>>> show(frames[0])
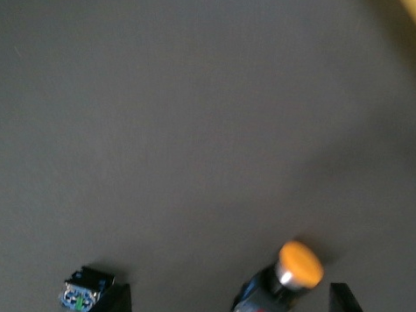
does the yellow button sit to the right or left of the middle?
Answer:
right
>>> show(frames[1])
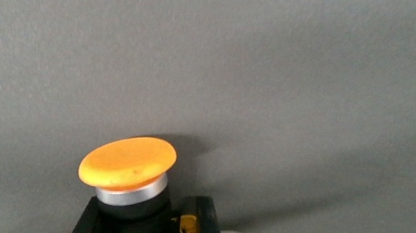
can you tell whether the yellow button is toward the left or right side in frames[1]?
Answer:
left
